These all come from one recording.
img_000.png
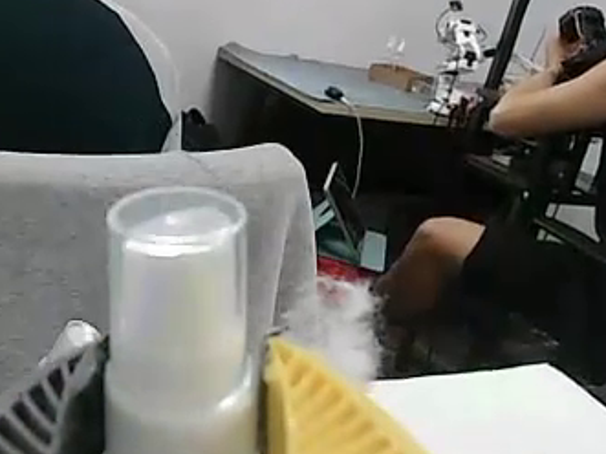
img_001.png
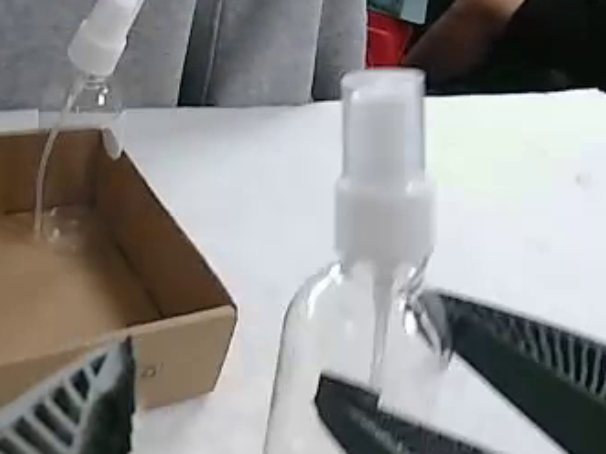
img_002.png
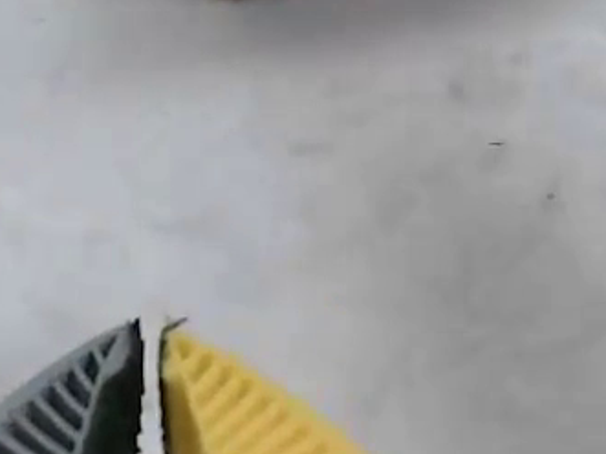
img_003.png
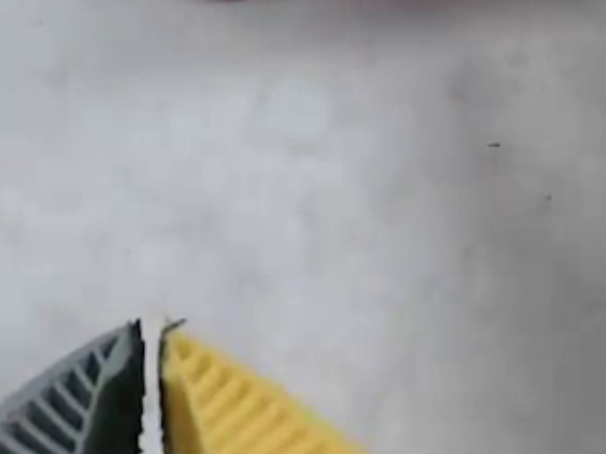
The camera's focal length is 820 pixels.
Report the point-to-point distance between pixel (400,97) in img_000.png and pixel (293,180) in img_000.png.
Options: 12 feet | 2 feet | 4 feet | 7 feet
7 feet

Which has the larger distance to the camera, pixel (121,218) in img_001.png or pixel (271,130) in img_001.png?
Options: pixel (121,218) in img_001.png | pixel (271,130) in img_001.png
pixel (271,130) in img_001.png

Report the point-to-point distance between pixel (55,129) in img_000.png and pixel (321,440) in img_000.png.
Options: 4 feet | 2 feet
2 feet

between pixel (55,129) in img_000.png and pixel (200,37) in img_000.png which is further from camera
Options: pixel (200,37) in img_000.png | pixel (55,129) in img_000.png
pixel (200,37) in img_000.png

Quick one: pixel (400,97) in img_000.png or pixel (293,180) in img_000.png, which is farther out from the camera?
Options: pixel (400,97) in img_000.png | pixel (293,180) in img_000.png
pixel (400,97) in img_000.png

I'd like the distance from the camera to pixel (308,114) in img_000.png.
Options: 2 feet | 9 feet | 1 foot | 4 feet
9 feet

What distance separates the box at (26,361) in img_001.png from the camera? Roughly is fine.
1 foot.

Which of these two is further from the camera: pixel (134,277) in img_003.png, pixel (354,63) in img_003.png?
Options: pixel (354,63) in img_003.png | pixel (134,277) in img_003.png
pixel (354,63) in img_003.png

